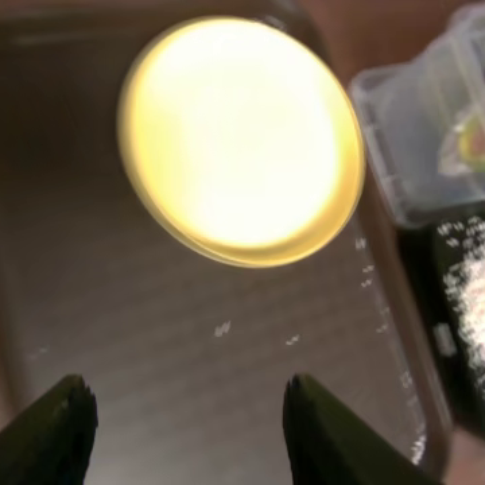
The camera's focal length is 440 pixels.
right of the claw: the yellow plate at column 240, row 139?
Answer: yes
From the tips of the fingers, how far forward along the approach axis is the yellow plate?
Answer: 10.2 inches
